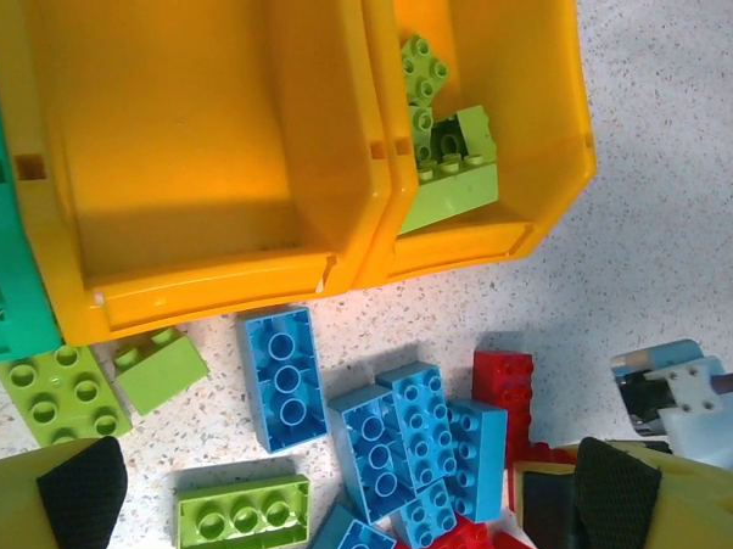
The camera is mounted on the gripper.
Would cropping away the left half of this picture keep the lime green lego at (63,396) in view? Answer: no
A lid slides in horizontally and hides the blue lego at (277,341) only after hiding the lime green lego at (63,396). From which side of the image does it enter: right or left? Answer: left
To tow the long lime green brick at (236,520) further from the centre of the photo, which side of it should the rope be tied to, right or left? Answer: left
Would shifting the gripper to the right, as the camera sees it, shrink its sideways misalignment with the long lime green brick at (236,520)? Answer: no
